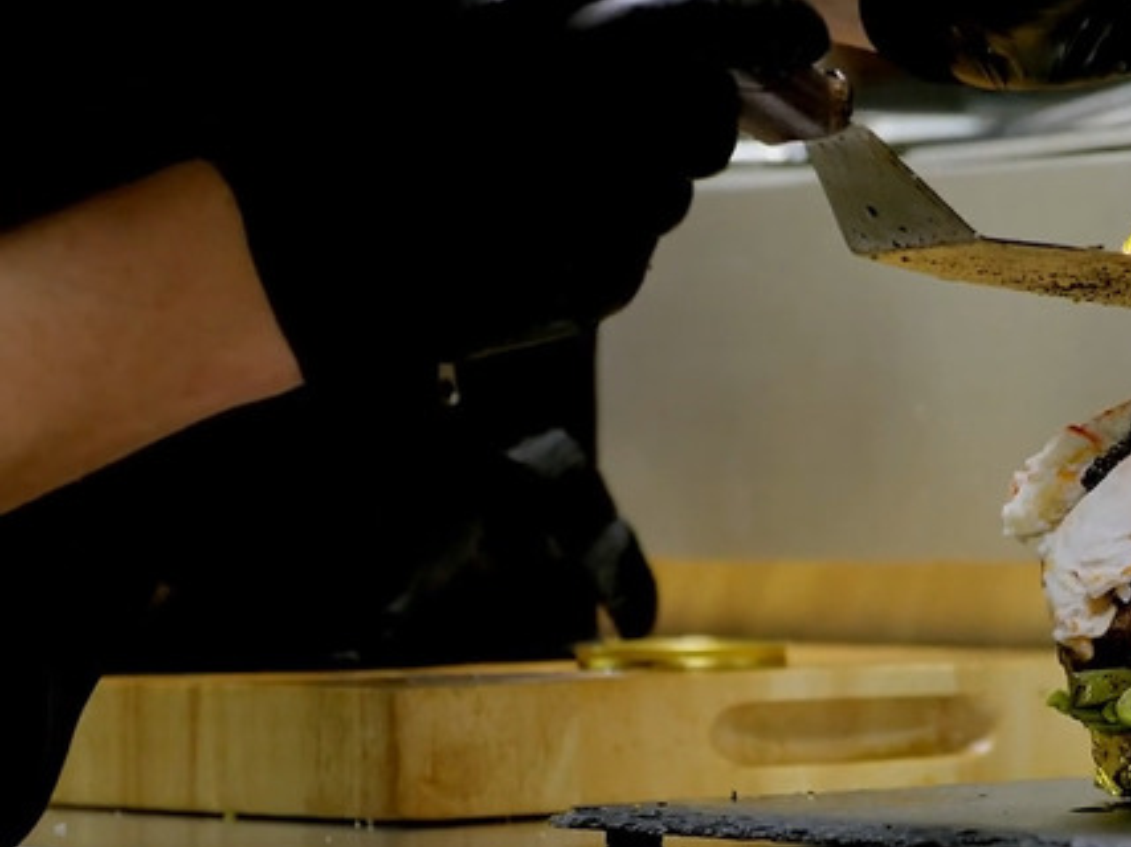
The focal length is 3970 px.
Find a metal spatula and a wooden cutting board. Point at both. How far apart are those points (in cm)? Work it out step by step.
Metal spatula: pixel (946, 239), depth: about 106.6 cm
Wooden cutting board: pixel (565, 731), depth: about 127.6 cm
Difference in the image plane: about 19.0 cm
Depth difference = 127.6 - 106.6 = 21.0 cm
Straight-line distance = sqrt(difference in the image plane^2 + depth difference^2) = sqrt(19.0^2 + 21.0^2) = 28.3 cm
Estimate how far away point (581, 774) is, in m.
1.28
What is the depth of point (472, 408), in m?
1.56
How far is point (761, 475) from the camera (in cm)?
160.2
